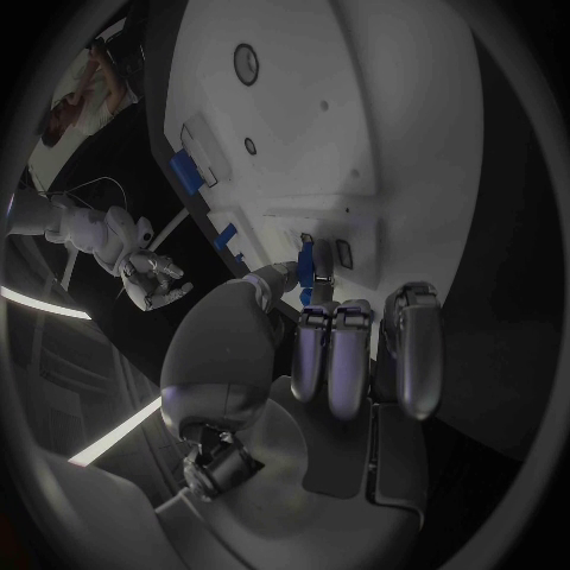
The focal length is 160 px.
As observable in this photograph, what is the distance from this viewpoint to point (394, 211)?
0.075 metres

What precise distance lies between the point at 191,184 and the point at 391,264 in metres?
0.270

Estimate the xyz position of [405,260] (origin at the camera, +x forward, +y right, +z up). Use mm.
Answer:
(89, 77, 14)

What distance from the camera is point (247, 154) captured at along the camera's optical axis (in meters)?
0.114

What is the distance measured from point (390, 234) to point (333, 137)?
0.188 feet

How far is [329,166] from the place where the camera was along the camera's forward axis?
0.256 feet

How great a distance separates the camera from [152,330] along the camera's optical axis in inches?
39.93

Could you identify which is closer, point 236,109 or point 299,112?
point 299,112

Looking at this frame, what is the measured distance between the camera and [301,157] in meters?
0.086

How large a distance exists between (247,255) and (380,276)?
0.231m

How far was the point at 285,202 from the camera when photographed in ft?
0.458

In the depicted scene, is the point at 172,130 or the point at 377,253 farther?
the point at 172,130

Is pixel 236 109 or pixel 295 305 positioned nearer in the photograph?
pixel 236 109

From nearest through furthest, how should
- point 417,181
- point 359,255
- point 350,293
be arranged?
point 417,181
point 359,255
point 350,293

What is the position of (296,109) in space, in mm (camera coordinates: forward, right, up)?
(65, 4, 74)

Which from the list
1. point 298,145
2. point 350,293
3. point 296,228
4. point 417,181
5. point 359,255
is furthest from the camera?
point 350,293

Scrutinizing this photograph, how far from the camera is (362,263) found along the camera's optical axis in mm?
108

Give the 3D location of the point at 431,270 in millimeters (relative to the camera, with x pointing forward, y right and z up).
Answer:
(76, 88, 8)

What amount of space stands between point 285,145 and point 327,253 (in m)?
0.069

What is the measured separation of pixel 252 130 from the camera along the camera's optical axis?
93mm

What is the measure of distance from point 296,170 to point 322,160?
0.074 ft

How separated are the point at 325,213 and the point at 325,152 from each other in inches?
1.60

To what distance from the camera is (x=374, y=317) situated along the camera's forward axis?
155 mm
